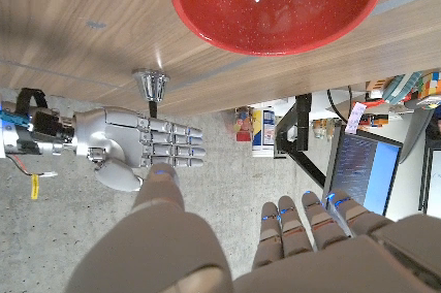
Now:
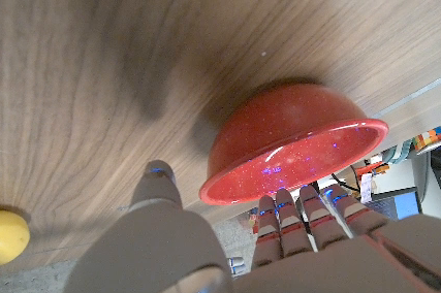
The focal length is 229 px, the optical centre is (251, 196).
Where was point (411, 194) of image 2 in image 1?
[395, 148]
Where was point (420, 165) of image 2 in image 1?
[417, 125]
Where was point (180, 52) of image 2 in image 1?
out of view
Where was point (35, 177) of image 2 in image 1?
out of view
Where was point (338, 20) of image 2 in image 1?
out of view
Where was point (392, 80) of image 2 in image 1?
out of view
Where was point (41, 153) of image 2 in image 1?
out of view
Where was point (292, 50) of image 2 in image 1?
out of view
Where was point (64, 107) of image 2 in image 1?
out of view
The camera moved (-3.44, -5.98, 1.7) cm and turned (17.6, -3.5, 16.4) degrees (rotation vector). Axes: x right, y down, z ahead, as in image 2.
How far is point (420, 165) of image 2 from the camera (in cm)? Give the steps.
Same point in image 1: (417, 125)
Lens distortion: small, but non-square pixels can throw off triangulation
Depth by eye ≈ 134.3 cm
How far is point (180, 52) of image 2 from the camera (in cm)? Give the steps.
Same point in image 1: out of view, so can't triangulate
Depth by eye ≈ 12.0 cm
